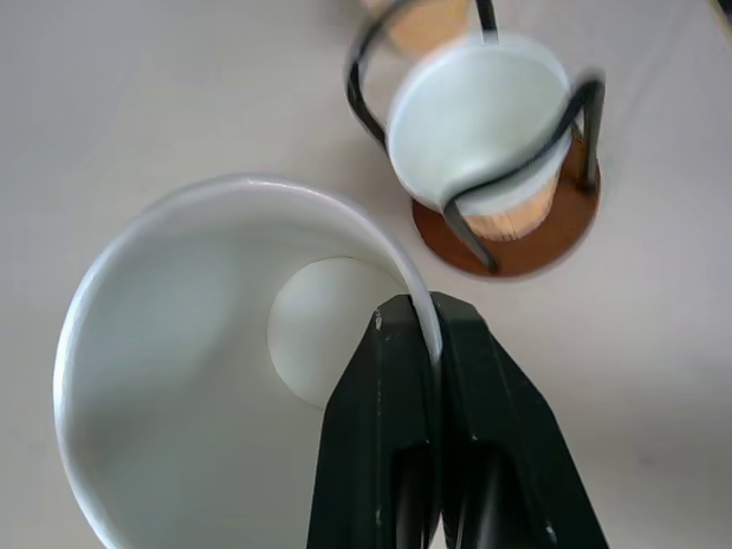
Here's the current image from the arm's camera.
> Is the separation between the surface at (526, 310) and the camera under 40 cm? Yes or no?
Yes
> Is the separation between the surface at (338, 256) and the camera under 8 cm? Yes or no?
No
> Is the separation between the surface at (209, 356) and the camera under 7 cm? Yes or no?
No
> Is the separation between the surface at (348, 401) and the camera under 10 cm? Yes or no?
Yes
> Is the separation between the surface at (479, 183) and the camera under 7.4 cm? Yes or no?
No
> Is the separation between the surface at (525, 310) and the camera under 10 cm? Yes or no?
No
